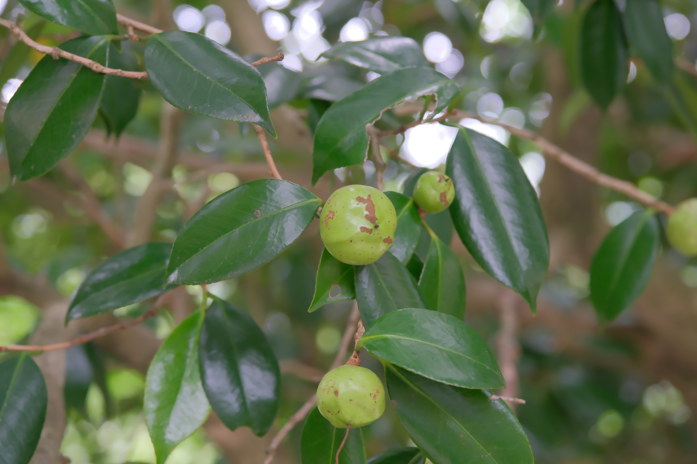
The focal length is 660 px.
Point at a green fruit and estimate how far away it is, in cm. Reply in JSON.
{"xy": [357, 224], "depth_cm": 23.5}
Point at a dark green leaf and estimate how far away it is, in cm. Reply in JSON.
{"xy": [497, 213], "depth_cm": 28.7}
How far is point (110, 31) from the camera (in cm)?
28.2
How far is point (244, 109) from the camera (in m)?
0.25
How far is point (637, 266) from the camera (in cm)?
39.3
